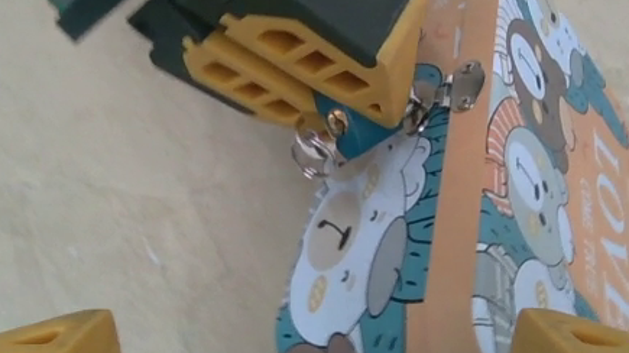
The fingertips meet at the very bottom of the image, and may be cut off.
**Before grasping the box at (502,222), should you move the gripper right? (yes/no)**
yes

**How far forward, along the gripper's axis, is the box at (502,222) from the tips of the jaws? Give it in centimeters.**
around 5.9 cm

